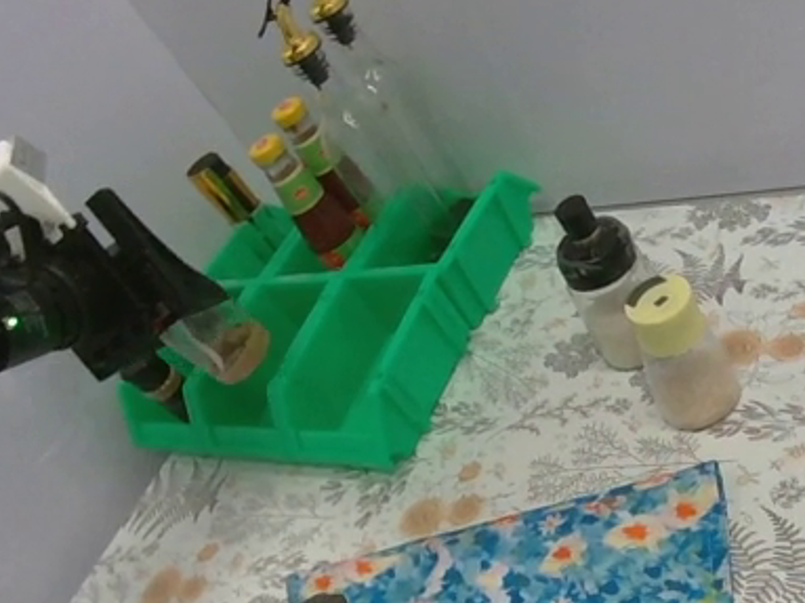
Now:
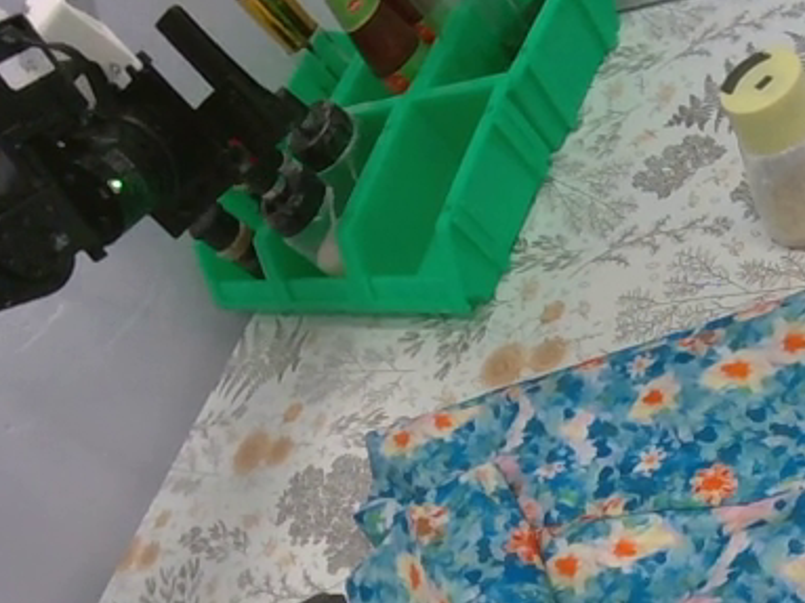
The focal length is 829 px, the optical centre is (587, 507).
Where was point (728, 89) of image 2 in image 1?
[632, 302]
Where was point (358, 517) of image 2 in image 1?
out of view
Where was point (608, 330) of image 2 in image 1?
[521, 491]
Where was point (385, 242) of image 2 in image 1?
[314, 399]
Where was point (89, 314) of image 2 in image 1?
[4, 448]
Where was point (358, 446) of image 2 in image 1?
[276, 587]
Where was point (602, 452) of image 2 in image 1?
[515, 601]
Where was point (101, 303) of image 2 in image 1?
[19, 433]
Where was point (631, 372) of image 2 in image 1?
[543, 530]
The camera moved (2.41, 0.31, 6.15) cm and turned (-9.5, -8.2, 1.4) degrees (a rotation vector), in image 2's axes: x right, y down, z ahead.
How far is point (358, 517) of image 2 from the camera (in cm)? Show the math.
In image 1: out of view, so can't triangulate
Depth by eye ≈ 57.6 cm
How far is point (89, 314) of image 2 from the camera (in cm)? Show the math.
In image 1: (4, 448)
Lens distortion: too large to triangulate
Depth by eye ≈ 76.5 cm
